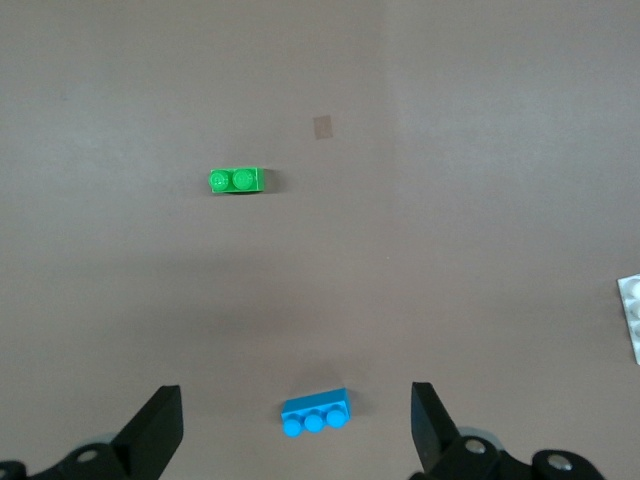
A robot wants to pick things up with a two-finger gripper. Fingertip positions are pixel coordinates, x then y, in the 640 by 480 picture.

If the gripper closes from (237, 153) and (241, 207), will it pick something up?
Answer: Yes

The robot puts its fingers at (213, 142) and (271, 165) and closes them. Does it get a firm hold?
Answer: No

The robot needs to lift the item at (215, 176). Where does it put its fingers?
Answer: [[238, 162], [240, 199]]

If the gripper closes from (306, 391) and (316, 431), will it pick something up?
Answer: Yes

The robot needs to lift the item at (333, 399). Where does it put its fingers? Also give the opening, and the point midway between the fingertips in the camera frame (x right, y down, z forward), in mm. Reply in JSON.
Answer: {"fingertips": [[308, 388], [321, 433]], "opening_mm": 72, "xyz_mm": [-12, 240, 558]}

